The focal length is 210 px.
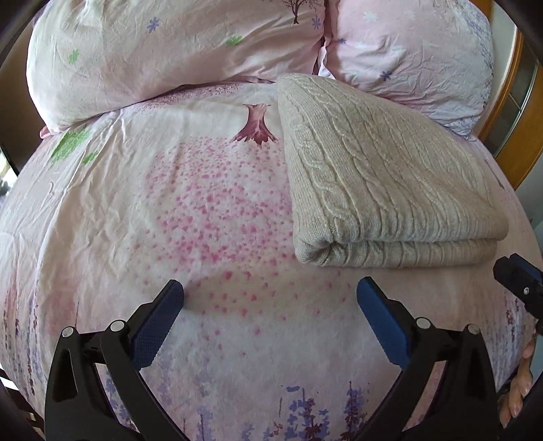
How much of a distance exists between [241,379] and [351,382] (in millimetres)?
61

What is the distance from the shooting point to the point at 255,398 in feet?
0.264

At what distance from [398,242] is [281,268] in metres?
0.077

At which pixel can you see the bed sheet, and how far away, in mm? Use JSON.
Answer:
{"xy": [210, 210], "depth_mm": 141}

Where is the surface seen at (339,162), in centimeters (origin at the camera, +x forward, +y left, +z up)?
(11.4, -3.9, 3.5)

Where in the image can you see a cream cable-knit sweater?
[379,176]

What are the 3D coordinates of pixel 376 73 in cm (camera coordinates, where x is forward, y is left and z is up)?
(22.2, -15.2, 21.6)

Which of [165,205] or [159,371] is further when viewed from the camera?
[165,205]

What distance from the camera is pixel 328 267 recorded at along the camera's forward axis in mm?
124

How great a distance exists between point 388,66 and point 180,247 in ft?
1.116

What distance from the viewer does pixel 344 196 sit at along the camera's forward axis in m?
0.102

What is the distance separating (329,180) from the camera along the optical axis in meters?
0.110

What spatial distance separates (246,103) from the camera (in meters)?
0.229

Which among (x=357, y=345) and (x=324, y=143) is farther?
(x=324, y=143)

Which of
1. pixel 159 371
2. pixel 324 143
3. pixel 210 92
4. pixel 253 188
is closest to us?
pixel 159 371

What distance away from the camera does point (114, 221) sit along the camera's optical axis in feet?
0.429

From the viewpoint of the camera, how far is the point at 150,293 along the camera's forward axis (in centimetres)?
10.6

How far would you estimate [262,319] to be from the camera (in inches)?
4.14
